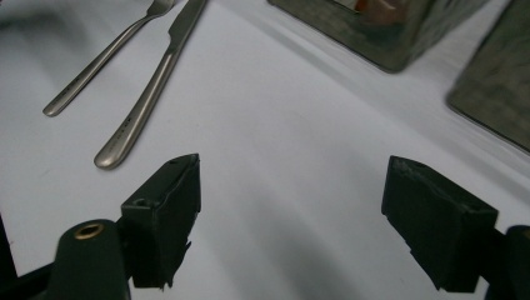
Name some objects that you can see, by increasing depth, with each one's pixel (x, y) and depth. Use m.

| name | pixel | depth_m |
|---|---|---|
| gray metal container | [493, 90] | 0.150 |
| gray metal container | [390, 34] | 0.176 |
| silver table knife | [121, 143] | 0.188 |

